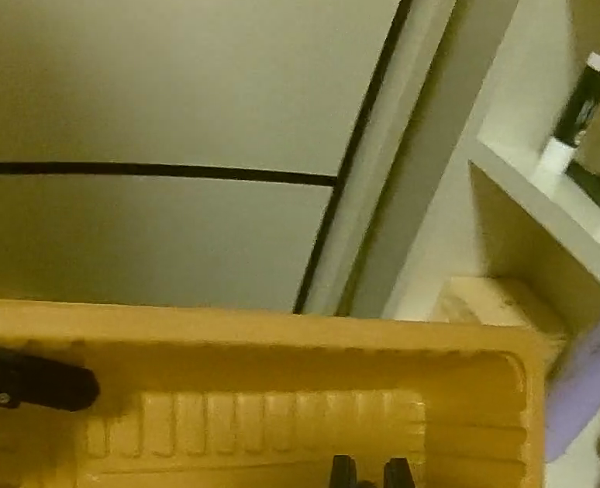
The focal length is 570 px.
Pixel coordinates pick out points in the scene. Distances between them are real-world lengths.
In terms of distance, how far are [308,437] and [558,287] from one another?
0.20 meters

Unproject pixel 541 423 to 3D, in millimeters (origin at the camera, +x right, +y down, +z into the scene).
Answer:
(108, 78, 234)

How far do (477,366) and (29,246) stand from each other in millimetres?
365

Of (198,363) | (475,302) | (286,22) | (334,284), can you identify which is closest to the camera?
(198,363)

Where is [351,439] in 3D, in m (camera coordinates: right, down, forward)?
(0.024, 0.093, 0.267)

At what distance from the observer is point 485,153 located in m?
0.30

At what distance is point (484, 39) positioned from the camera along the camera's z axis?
421 millimetres

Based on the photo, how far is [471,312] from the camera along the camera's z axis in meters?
0.34

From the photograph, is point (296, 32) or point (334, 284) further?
point (334, 284)

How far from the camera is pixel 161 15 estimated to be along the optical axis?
376 mm

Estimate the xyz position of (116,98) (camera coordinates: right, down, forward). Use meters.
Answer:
(-0.135, -0.109, 0.403)

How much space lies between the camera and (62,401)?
0.19m

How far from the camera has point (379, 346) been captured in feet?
0.74

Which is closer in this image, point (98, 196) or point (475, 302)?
point (475, 302)

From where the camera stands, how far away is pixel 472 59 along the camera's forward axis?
0.43 m

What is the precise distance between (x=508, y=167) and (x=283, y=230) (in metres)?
0.26

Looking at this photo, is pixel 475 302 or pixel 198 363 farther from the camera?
pixel 475 302

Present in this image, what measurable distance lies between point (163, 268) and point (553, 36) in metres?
0.36

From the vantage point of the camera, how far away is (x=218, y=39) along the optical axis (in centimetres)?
39.7

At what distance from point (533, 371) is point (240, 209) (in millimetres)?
304

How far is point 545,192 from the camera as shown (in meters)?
0.26

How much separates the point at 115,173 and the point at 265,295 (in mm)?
189

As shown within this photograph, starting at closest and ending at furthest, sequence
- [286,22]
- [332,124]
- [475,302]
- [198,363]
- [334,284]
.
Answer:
[198,363] → [475,302] → [286,22] → [332,124] → [334,284]
